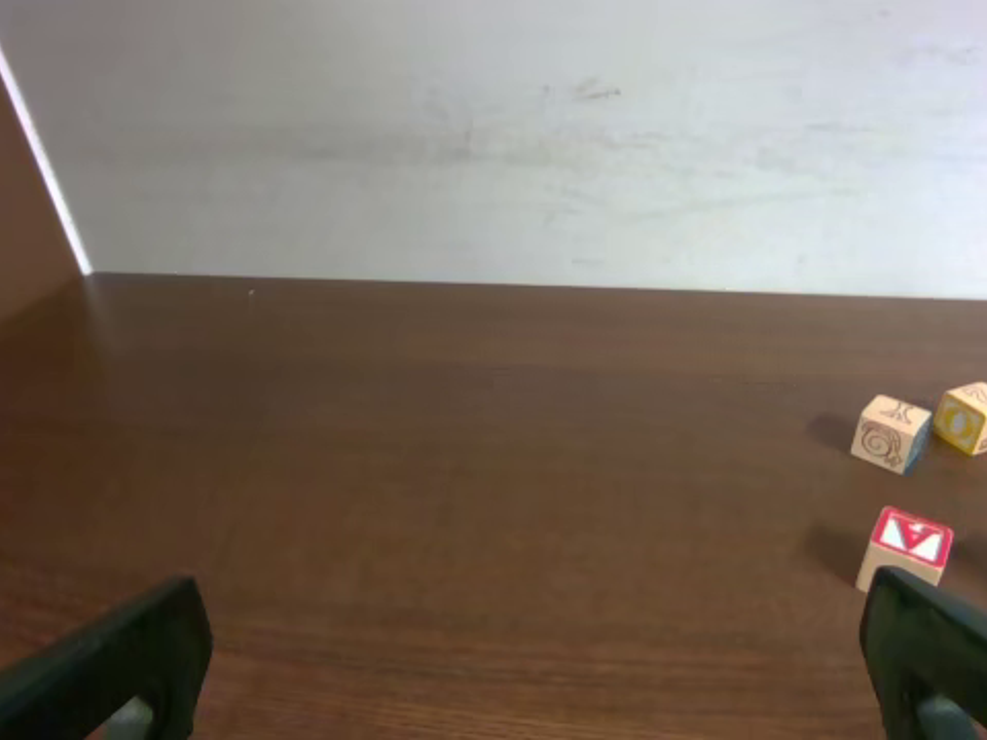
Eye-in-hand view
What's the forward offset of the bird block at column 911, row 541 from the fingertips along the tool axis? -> About 0.162 m
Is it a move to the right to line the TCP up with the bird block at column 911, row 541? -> Yep
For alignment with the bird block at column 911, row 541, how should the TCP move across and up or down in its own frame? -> Right 0.166 m, down 0.126 m
